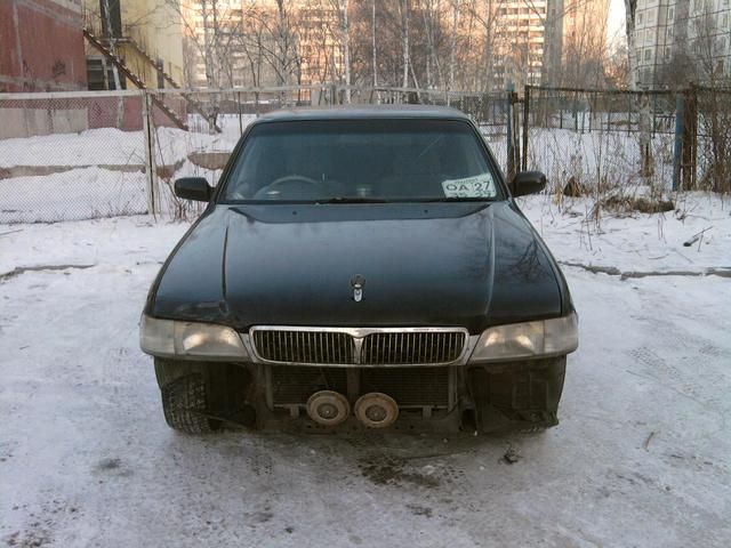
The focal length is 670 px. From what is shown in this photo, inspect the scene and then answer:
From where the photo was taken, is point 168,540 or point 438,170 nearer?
point 168,540

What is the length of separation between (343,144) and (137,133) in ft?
39.7

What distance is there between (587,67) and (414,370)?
58.1 meters

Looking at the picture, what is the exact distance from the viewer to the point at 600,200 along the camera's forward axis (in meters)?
9.40

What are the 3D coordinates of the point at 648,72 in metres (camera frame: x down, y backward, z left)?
(-21.44, -71.44, -30.07)

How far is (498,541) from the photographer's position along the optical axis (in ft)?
7.85

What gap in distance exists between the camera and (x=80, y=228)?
350 inches

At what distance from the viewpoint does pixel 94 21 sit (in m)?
27.4

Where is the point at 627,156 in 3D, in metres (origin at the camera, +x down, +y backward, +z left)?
(-1.92, -11.01, -4.30)

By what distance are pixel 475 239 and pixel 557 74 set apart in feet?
169

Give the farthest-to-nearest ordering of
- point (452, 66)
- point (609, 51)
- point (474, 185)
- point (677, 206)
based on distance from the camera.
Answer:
point (609, 51)
point (452, 66)
point (677, 206)
point (474, 185)

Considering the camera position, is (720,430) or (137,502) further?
(720,430)

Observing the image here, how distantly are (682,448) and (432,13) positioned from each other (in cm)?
3995

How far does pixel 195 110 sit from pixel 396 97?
5576mm

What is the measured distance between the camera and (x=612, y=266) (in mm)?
6410

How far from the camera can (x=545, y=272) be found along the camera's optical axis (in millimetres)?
2857

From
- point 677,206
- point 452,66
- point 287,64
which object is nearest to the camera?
point 677,206

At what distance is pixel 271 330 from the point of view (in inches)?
102

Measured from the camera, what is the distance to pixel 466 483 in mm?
2777

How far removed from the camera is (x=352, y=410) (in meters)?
2.69

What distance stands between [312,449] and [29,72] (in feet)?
62.4

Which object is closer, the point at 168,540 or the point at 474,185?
the point at 168,540

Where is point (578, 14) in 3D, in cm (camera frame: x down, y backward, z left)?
(-2452, -6338, -2010)
